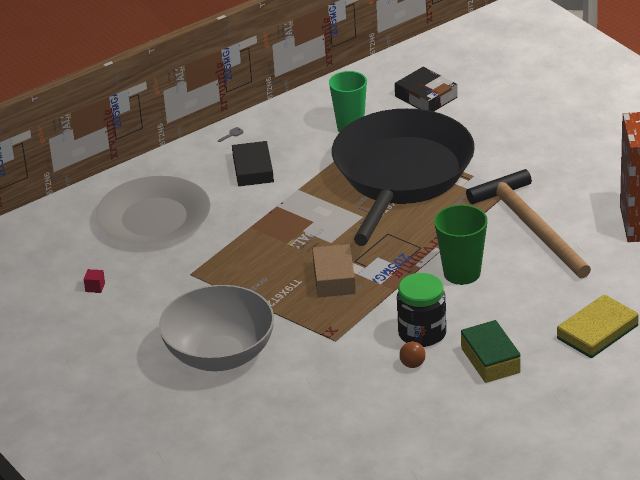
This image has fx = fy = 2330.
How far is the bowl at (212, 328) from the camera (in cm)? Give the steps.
Real span ~ 17.2 cm
Edge pixels: (159, 328), (272, 328)
Span in the image = 272 - 159 = 113 px
Depth = focal length * real span / span in the image = 2330 * 17.2 / 113 = 354.7 cm
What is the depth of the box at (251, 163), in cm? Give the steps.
Real span ~ 6.1 cm
Edge pixels: (234, 165), (270, 161)
Span in the image = sqrt((270 - 234)**2 + (165 - 161)**2) = 36 px
Depth = focal length * real span / span in the image = 2330 * 6.1 / 36 = 394.8 cm
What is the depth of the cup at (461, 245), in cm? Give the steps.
Real span ~ 12.4 cm
Edge pixels: (461, 205), (461, 284)
Span in the image = 284 - 205 = 79 px
Depth = focal length * real span / span in the image = 2330 * 12.4 / 79 = 365.7 cm
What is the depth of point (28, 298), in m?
3.717
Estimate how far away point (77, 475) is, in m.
3.379
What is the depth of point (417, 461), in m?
3.363
